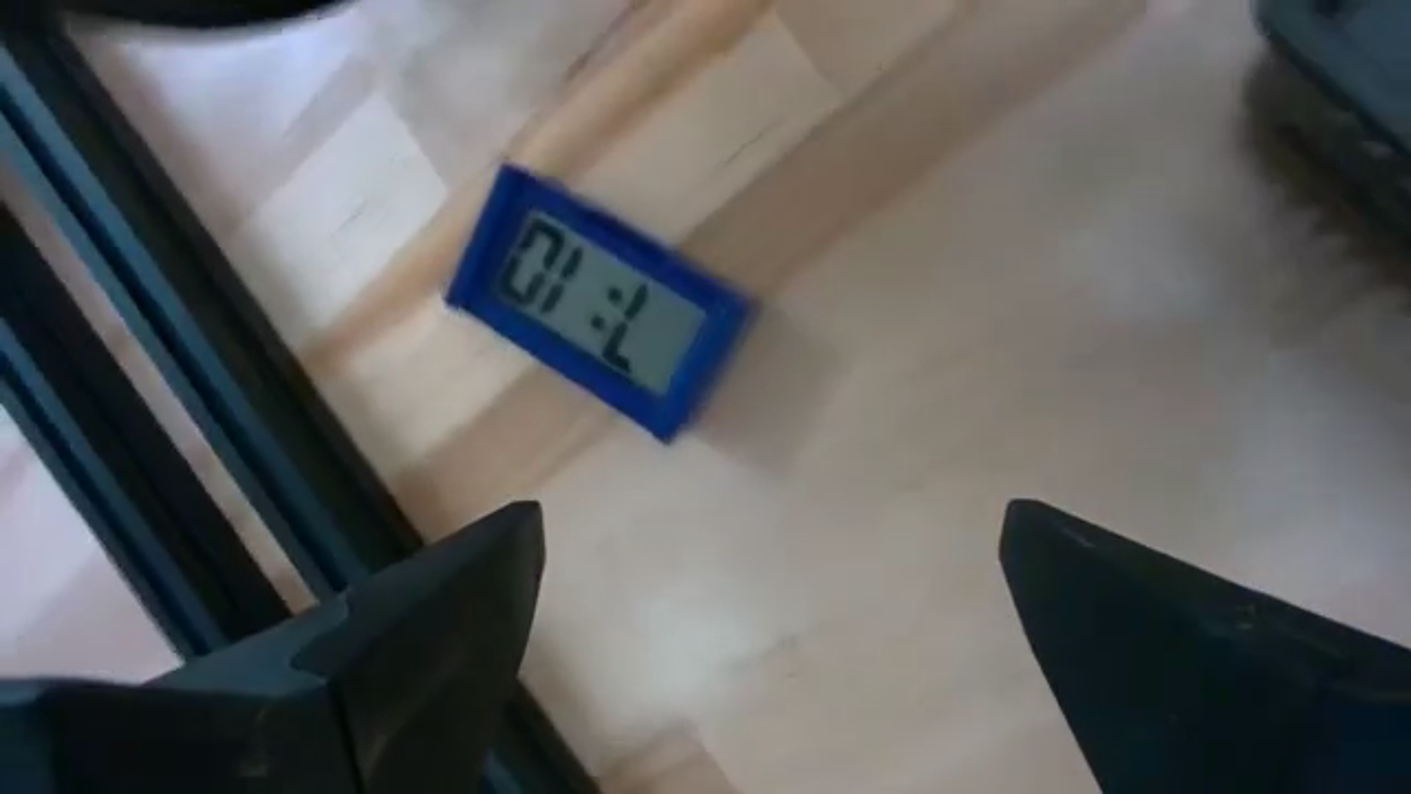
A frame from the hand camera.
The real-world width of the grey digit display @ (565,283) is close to 2.1cm.
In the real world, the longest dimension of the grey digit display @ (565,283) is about 4.4cm.
